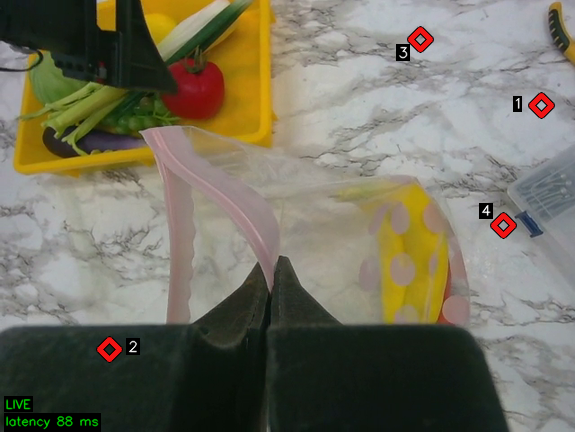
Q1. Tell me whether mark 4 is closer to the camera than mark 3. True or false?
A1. true

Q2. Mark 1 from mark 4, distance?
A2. 145 mm

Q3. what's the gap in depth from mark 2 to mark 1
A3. 360 mm

